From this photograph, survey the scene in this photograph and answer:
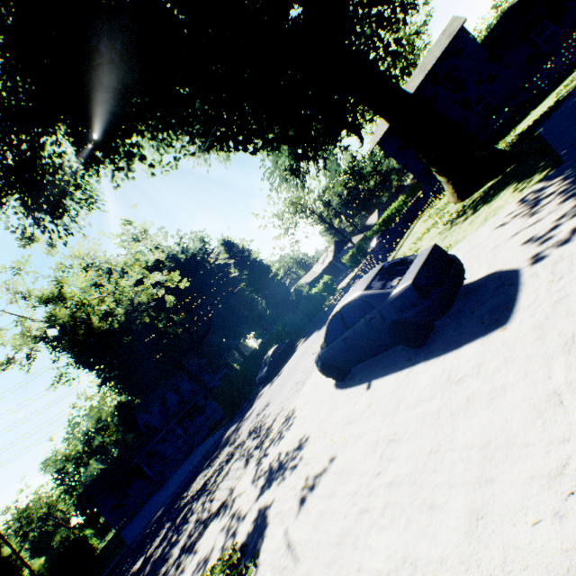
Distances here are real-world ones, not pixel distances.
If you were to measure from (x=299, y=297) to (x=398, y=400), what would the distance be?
118 feet

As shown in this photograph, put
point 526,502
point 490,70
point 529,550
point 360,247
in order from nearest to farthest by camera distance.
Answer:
1. point 529,550
2. point 526,502
3. point 490,70
4. point 360,247

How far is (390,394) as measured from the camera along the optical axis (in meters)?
5.22

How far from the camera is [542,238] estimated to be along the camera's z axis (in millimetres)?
5031

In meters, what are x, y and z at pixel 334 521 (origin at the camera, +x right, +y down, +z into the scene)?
(0.61, 3.09, 3.81)

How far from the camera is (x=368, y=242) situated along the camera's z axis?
67625mm

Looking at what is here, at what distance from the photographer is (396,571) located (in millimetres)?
2594

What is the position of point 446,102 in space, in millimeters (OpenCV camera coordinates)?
(14073, -16466, 25516)

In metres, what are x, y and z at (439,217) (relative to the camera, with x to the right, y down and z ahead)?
(8.54, -3.98, 16.22)

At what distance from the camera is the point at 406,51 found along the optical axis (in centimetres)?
4434

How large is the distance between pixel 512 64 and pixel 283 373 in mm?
29454

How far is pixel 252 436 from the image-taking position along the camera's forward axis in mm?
12008

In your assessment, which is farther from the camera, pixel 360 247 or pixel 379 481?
pixel 360 247

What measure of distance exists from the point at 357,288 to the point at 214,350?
65.9 meters

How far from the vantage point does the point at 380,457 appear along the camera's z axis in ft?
13.3

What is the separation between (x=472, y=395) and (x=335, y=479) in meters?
2.52

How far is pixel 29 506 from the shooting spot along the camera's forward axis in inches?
2507

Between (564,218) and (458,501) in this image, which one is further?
(564,218)

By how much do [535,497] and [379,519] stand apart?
169cm

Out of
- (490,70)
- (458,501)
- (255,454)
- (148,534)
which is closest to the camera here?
(458,501)

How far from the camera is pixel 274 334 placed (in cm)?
3225

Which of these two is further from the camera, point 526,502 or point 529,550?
point 526,502

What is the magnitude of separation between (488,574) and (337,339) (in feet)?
17.1
